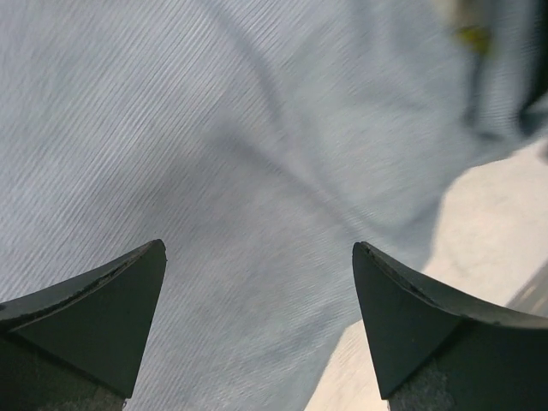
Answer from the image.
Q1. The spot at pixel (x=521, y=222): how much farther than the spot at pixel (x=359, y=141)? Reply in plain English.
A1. About 10cm.

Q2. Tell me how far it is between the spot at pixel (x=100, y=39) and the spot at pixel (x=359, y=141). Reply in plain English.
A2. About 22cm.

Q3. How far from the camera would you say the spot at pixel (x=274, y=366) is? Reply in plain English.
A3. Roughly 33cm.

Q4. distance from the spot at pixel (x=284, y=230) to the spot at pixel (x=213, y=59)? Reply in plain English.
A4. About 16cm apart.

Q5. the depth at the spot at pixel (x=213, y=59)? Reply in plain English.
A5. The spot at pixel (x=213, y=59) sits about 26cm away.

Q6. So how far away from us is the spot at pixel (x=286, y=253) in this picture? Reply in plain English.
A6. The spot at pixel (x=286, y=253) sits about 31cm away.

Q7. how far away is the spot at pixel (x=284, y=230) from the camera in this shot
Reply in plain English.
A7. 31cm, roughly.

